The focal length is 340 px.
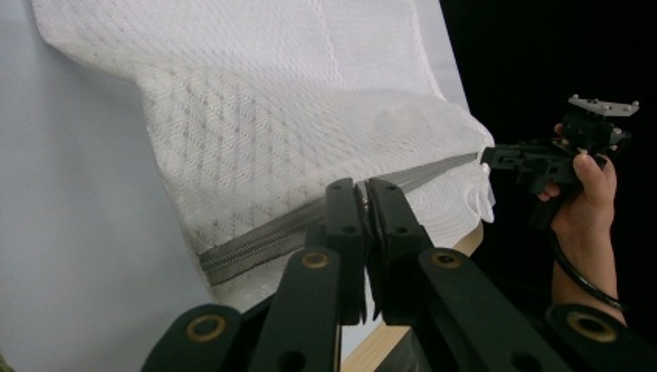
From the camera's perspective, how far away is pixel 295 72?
24.1cm

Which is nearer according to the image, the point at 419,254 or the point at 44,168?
the point at 419,254

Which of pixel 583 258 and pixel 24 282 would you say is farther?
pixel 583 258

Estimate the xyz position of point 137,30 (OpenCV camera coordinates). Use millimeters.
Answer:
(-90, -73, 156)

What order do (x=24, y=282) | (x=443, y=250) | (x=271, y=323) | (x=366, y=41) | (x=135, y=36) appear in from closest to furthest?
(x=271, y=323) < (x=443, y=250) < (x=24, y=282) < (x=135, y=36) < (x=366, y=41)

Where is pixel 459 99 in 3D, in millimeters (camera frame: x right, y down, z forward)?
(190, -125, 488)

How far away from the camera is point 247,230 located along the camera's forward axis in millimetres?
128

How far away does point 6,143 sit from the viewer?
12.6cm

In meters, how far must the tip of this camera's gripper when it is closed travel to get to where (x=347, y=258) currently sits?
0.035

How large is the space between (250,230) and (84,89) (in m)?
0.099

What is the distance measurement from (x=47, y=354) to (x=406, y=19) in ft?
1.378

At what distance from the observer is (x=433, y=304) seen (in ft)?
0.210

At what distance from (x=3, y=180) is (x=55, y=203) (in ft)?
0.056

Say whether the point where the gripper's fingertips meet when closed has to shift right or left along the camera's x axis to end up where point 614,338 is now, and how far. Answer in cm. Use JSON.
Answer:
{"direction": "right", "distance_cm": 3.6}

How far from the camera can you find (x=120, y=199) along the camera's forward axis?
15.2 centimetres

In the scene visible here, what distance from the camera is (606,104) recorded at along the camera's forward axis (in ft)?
1.030

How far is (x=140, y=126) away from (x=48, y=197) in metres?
0.049

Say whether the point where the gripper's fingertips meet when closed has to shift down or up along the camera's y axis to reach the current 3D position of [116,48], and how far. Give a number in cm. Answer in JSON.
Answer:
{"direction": "up", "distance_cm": 6.6}

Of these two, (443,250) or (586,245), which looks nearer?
(443,250)

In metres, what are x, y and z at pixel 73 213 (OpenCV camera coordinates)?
(-0.106, 0.011, 0.138)

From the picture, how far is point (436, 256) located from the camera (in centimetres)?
7.3

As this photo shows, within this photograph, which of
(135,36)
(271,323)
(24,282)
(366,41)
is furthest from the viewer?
(366,41)

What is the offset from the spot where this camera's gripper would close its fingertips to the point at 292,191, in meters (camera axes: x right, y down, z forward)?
(-0.025, -0.005, 0.026)

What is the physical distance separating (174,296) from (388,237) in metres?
0.130

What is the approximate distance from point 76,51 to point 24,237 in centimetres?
7.6

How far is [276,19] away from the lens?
0.773 ft

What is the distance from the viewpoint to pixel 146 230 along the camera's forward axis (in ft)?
0.520
